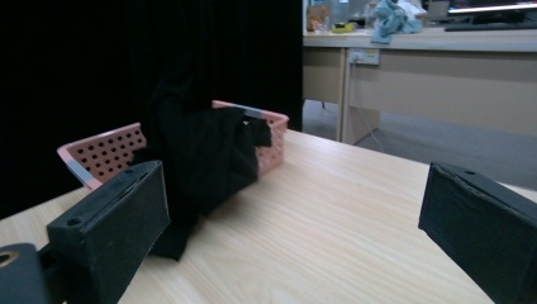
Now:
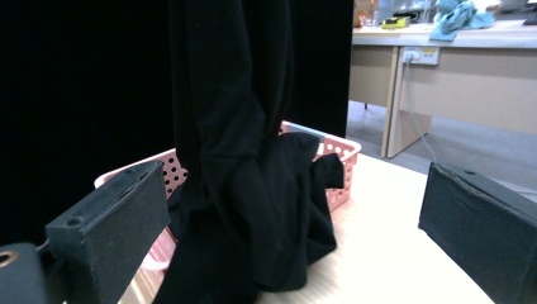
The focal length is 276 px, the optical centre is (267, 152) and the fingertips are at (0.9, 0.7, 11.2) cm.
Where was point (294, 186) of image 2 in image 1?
[216, 131]
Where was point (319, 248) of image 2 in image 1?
[239, 179]
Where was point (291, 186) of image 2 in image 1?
[213, 131]
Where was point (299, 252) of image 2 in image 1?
[219, 176]
